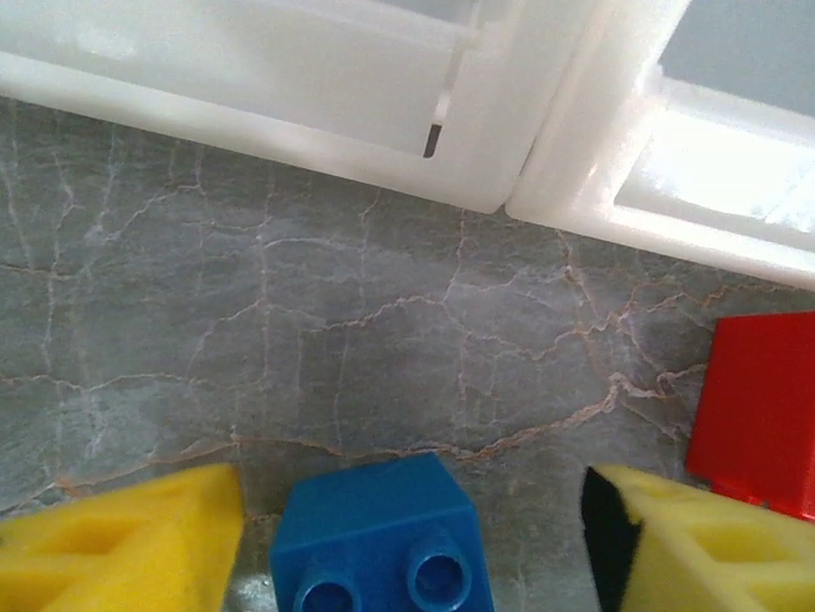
If the robot grabbed the blue brick located at (382,536) when it meant to grab the red brick located at (758,415), did it err to the right or left?
Left
If this image were shown on a transparent display and viewed from its front, is the blue brick located at (382,536) to the right or left of the red brick located at (758,415)?
Left
If y increases upward from the bottom of the image, is the y of the blue brick located at (382,536) minus the y of the red brick located at (758,415) negative or positive?
Negative
